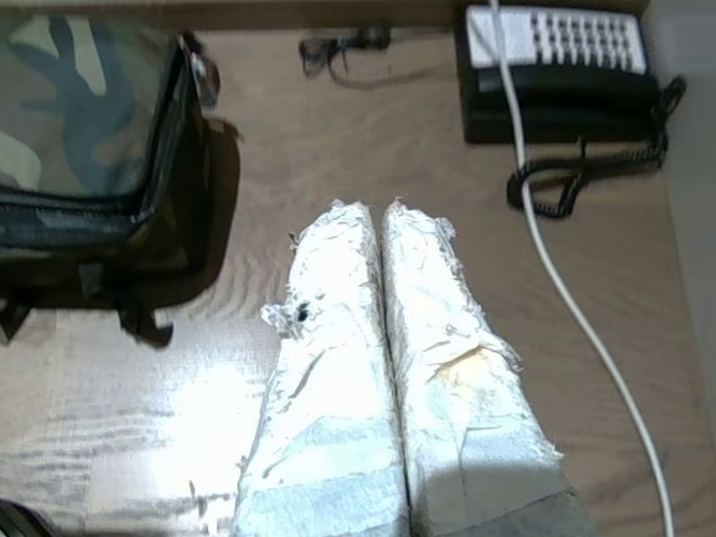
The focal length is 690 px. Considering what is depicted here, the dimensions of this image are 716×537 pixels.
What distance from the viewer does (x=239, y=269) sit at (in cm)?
73.3

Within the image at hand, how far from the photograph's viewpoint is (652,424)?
2.263 ft

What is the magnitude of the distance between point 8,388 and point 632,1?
0.805 m

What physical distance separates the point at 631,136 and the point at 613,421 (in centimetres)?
31.2

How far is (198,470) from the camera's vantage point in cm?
65.8

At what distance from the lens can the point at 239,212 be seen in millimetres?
757

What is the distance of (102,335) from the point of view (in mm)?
701

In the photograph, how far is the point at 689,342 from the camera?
719mm

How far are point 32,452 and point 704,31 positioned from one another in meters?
0.774

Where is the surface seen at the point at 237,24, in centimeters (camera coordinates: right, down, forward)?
(-14.5, -29.3, 82.7)

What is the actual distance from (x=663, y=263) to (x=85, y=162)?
1.919ft

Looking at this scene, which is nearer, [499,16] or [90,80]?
[90,80]

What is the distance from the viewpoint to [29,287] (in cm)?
67.4

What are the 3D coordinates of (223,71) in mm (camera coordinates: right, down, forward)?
(-160, -234, 818)

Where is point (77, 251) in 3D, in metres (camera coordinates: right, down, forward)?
(-0.243, -0.014, 0.589)

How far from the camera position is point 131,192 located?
1.903ft

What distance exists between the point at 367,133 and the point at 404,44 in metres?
0.129

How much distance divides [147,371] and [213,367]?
0.218ft

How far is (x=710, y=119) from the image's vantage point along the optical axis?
2.257 feet
